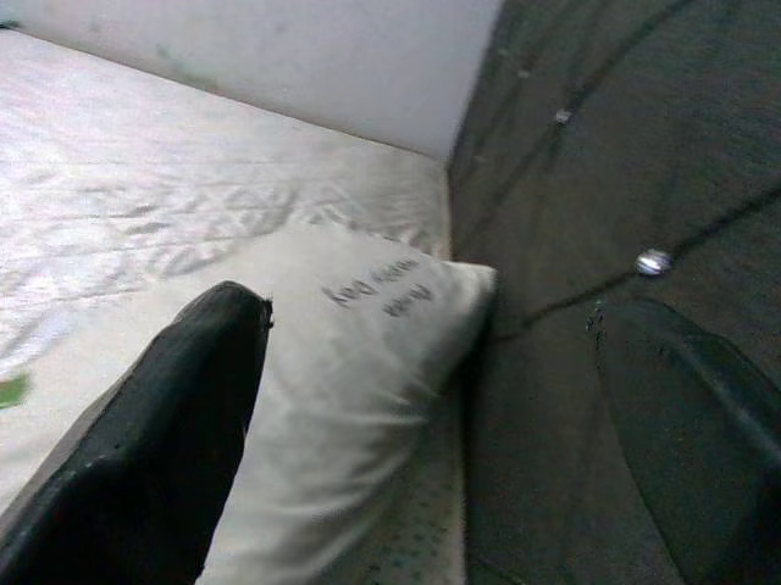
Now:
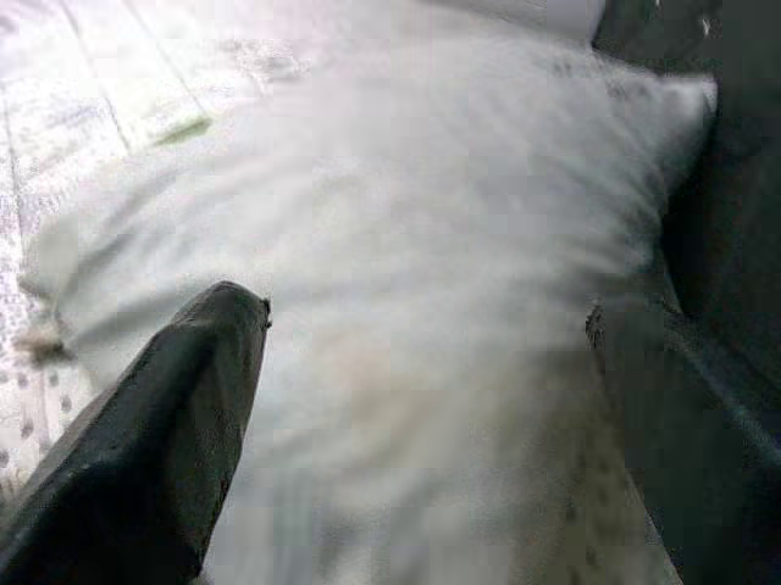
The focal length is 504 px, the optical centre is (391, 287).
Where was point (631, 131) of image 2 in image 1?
[399, 345]
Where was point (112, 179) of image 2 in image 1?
out of view
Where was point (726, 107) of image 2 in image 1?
[500, 293]
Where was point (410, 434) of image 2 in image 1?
out of view
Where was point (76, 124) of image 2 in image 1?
out of view
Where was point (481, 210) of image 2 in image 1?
hidden
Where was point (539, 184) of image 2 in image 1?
[290, 437]
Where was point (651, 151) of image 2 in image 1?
[418, 358]
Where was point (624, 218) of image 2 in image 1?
[370, 443]
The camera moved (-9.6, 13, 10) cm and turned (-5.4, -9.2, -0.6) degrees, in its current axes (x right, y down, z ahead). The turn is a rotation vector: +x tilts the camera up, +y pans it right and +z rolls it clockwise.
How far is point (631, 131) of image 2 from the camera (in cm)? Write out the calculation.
Match in image 1: (399, 345)
Lens distortion: small
Without the rotation = (399, 345) rotated by (5.4, 9.2, 0.6) degrees = (480, 298)
Shift in y = 298 - 131 = 167 px
Pixels from centre = 298 - 287 = 11 px
Depth = (focal length * move down - pixels from centre * move ahead) / shift = (504 * 13 - 11 * 10) / 167 = (6552 - 110) / 167 = 6442 / 167 = 38.6 cm
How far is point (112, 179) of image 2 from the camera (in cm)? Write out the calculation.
Match in image 1: out of view, so can't triangulate
Estimated depth ≈ 28.6 cm
